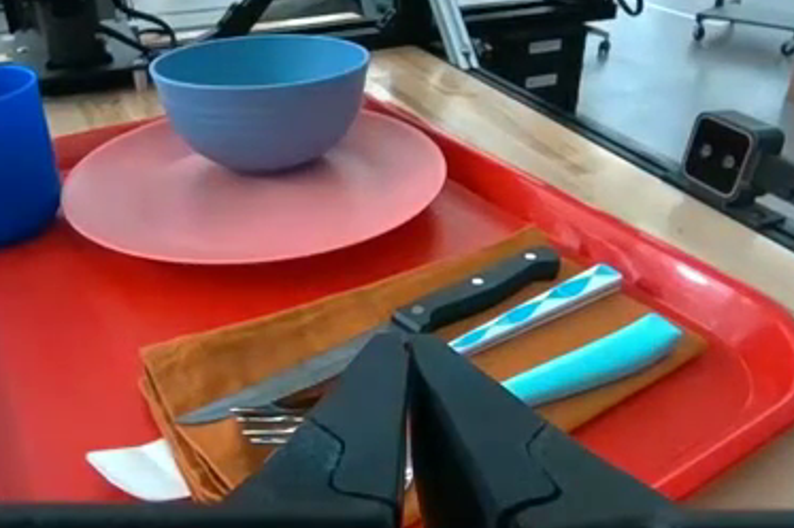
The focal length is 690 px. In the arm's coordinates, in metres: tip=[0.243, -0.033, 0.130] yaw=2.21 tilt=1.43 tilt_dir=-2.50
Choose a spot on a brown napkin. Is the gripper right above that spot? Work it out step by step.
Brown napkin: pixel (220, 373)
Going straight down, the gripper lands: below the picture
Offset right in the picture ≈ -0.073 m
Offset up in the picture ≈ 0.149 m
Picture right, in the arm's axes = (cos(yaw), sin(yaw)) = (cos(2.21), sin(2.21)) = (-0.597, 0.803)
Picture up, in the arm's axes = (-sin(yaw), cos(yaw)) = (-0.803, -0.597)
Move = offset right · picture right + offset up · picture up = -0.073 · (-0.597, 0.803) + 0.149 · (-0.803, -0.597) = (-0.076, -0.148) m
Target = tip + move = (0.243, -0.033) + (-0.076, -0.148) = (0.167, -0.181) m
Length of the move = √((-0.076)² + (-0.148)²) = 0.166 m
Lined up (within 0.02 m)? 0.166 ≥ 0.02, so no
